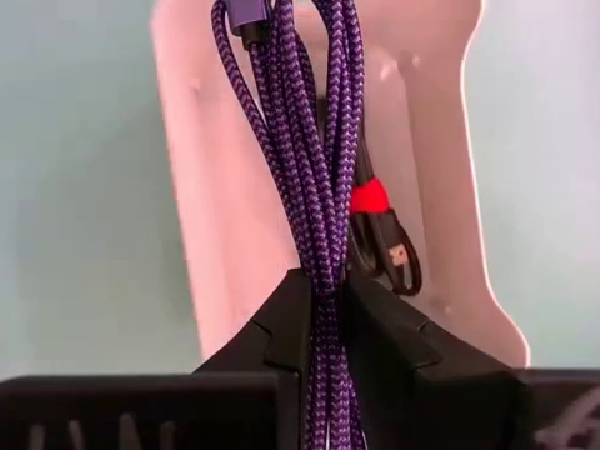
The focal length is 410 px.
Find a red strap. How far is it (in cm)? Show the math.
Position in the image: (368, 199)
Edges: (368, 182), (370, 213)
Span in pixels = √((370 - 368)² + (213 - 182)²) = 31 px
Real span ≈ 1.6 cm
Distance from the camera = focal length × real span / span in pixels = 410 × 1.6 / 31 = 21.2 cm
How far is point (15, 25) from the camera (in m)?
0.214
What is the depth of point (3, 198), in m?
0.219
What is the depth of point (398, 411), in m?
0.066
